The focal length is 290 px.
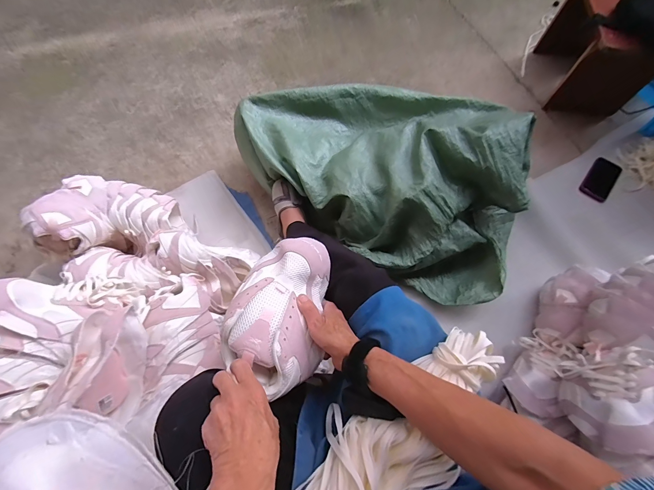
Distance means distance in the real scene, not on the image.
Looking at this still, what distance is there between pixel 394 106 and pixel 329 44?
0.71 meters

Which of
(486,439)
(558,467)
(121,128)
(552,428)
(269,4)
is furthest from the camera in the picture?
(269,4)

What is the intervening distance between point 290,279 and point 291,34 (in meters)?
1.41

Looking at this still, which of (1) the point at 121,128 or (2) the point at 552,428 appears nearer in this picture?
(2) the point at 552,428

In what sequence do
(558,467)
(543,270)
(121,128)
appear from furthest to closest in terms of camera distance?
(121,128) → (543,270) → (558,467)

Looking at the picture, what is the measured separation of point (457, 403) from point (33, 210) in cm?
85.1

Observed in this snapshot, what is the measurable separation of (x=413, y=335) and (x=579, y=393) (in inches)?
14.89

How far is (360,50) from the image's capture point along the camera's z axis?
1.35m

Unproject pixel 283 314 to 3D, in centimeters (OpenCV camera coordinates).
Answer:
(-6.1, 9.7, 40.5)

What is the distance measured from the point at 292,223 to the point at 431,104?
0.55 meters

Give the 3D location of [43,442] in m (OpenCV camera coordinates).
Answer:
(-0.263, 0.183, 0.269)

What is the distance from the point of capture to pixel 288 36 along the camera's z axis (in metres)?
1.36

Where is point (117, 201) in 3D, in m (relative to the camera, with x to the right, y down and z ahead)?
(-0.533, -0.111, 0.738)

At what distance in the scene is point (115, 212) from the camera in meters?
0.73

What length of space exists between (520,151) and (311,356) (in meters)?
0.68

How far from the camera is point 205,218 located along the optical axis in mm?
898

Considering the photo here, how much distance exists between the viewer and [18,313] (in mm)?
475

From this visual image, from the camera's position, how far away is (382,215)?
0.75 meters

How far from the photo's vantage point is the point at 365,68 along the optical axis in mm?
1271

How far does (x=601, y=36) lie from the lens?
0.94 meters

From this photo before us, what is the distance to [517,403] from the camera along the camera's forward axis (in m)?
0.59

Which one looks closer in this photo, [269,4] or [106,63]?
[106,63]

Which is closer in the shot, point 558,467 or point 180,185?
point 558,467
